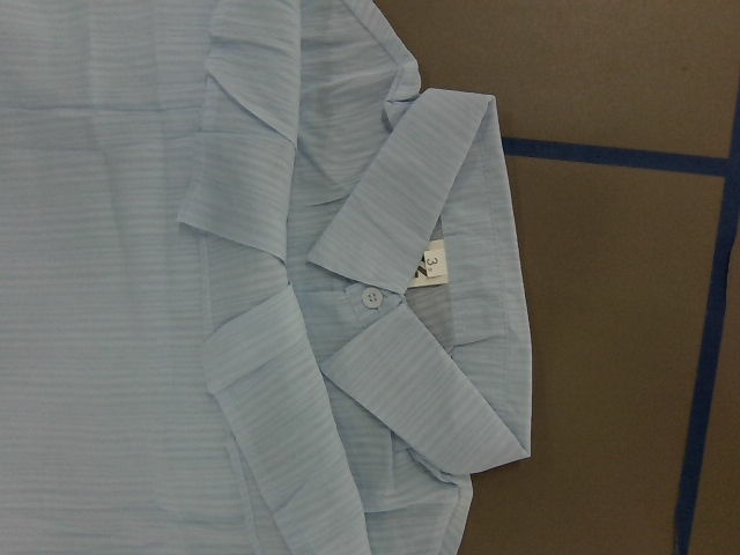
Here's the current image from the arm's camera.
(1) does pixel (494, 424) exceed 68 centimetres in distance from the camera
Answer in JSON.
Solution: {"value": false}
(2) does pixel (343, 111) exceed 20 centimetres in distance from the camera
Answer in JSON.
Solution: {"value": true}
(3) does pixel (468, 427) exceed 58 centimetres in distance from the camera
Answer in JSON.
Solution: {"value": false}
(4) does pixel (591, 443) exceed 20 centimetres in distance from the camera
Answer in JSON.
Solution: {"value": true}
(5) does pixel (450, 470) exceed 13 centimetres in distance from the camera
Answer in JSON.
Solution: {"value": true}
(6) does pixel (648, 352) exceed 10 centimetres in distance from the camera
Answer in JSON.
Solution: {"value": true}
